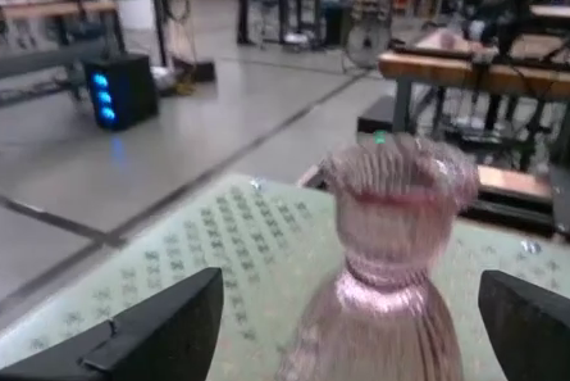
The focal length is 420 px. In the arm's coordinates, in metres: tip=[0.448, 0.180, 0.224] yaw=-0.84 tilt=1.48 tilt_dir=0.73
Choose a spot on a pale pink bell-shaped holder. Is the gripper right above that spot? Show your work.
Pale pink bell-shaped holder: at (391, 298)
Going straight down, the gripper lands at: (355, 296)
Offset right in the image ≈ 0.011 m
Offset up in the image ≈ 0.006 m
Image right, in the arm's axes = (cos(yaw), sin(yaw)) = (cos(-0.84), sin(-0.84)) = (0.667, -0.745)
Image up, in the arm's axes = (-sin(yaw), cos(yaw)) = (0.745, 0.667)
Move = offset right × image right + offset up × image up = 0.011 × (0.667, -0.745) + 0.006 × (0.745, 0.667) = (0.012, -0.004) m
Goal = tip + move = (0.448, 0.180) + (0.012, -0.004) = (0.460, 0.176) m
Distance to move = √(0.012² + (-0.004)²) = 0.013 m
Lined up (within 0.02 m)? 0.013 < 0.02, so yes
